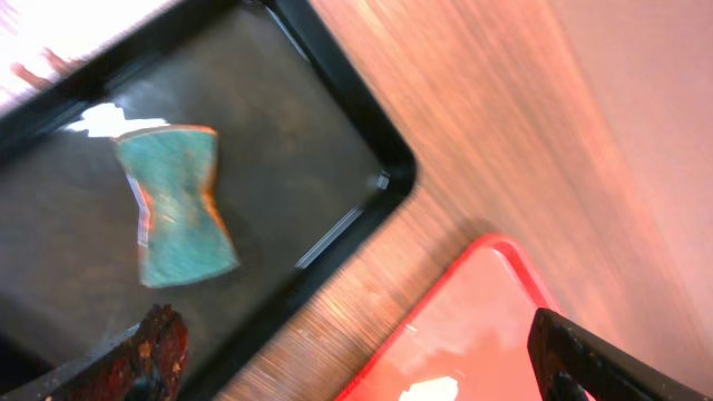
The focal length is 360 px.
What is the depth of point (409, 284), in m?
0.32
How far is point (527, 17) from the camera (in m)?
0.36
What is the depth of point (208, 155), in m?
0.22
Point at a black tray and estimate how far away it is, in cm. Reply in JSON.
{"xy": [212, 68], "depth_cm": 24.2}
